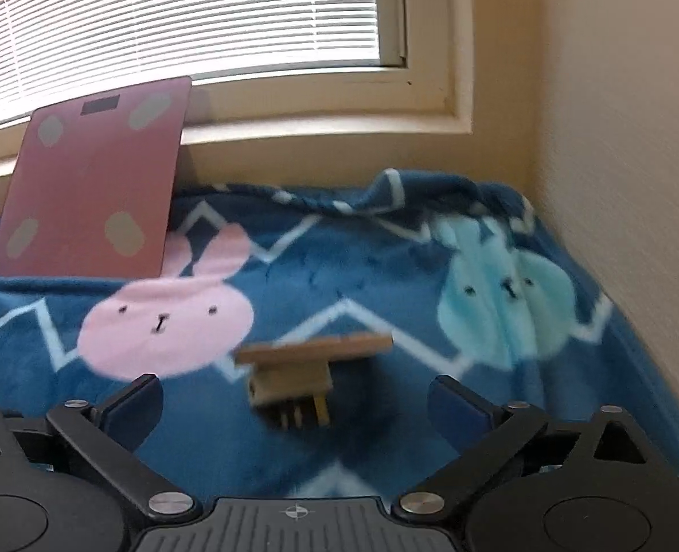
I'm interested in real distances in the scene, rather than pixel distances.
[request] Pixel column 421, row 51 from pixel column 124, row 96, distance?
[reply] 37.4 cm
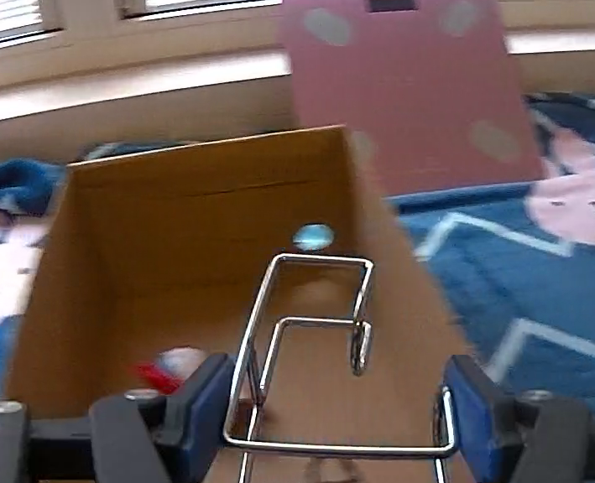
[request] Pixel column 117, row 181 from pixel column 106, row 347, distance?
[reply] 12.6 cm
